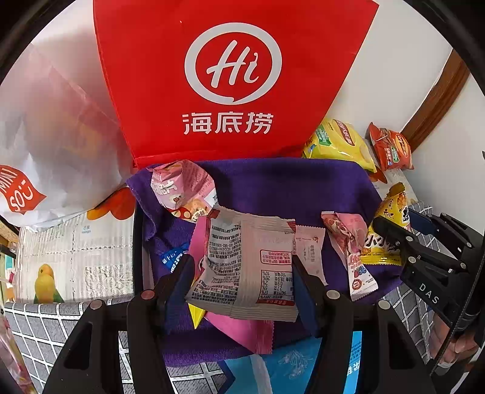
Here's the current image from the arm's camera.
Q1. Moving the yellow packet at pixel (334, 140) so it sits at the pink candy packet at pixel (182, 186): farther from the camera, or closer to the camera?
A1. closer

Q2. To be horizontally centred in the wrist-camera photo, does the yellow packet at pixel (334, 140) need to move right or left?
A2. left

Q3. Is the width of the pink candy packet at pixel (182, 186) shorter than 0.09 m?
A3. yes

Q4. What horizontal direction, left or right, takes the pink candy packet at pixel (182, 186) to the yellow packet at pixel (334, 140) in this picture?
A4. right

